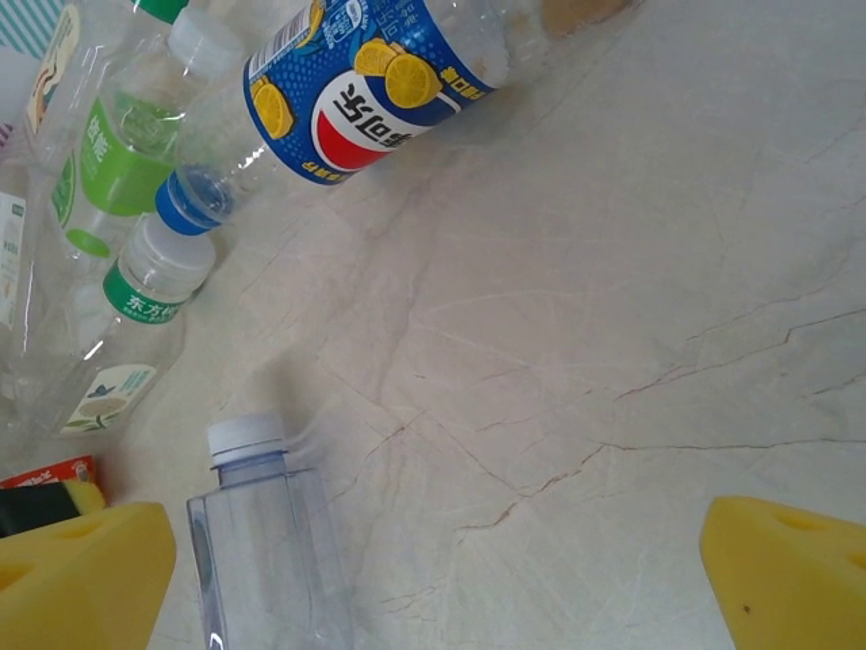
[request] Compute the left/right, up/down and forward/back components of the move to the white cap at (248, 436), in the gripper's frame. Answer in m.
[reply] left 0.077 / down 0.067 / forward 0.111
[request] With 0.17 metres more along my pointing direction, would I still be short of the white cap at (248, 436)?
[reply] No
